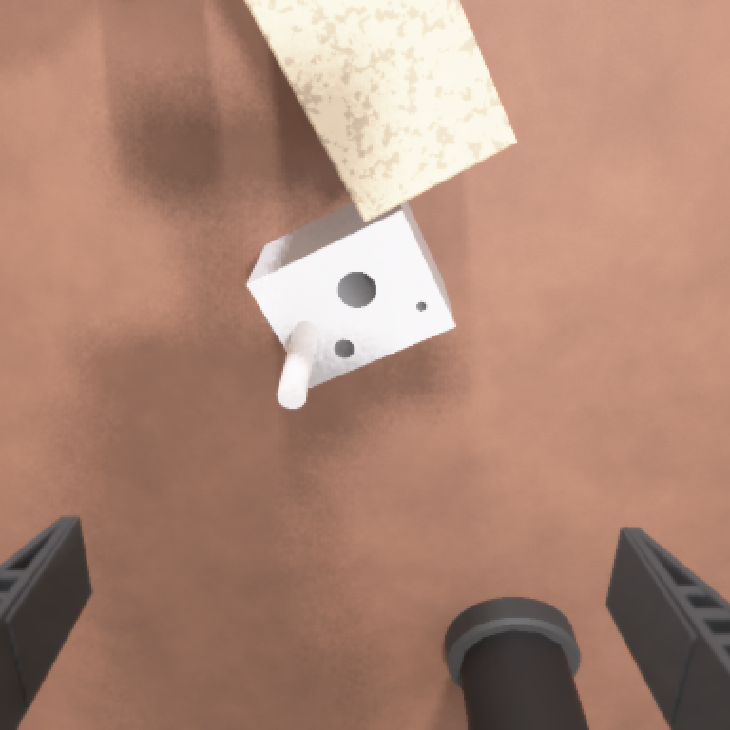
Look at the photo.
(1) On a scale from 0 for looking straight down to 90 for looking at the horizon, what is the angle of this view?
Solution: 28°.
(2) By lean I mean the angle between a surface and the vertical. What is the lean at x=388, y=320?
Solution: 90°.
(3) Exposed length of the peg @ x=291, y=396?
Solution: 2 in.
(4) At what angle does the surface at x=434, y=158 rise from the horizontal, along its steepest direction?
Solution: 0°.
